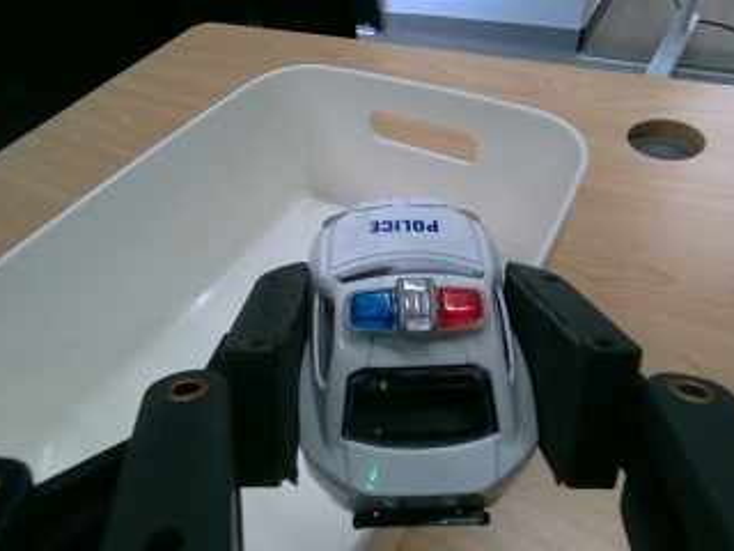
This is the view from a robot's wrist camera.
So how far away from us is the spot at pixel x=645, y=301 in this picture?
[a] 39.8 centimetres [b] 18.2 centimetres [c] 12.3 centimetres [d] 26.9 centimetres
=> [d] 26.9 centimetres
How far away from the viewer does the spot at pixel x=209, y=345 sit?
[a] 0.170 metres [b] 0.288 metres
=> [b] 0.288 metres
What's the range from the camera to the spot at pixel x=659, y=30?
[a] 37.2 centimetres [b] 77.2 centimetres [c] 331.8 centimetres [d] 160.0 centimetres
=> [d] 160.0 centimetres
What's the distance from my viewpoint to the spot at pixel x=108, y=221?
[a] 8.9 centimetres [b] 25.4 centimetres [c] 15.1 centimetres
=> [b] 25.4 centimetres
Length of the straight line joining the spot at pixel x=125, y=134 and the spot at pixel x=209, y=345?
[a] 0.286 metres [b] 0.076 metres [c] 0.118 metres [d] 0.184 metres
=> [a] 0.286 metres
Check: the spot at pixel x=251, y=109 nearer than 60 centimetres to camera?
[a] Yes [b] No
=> [a] Yes
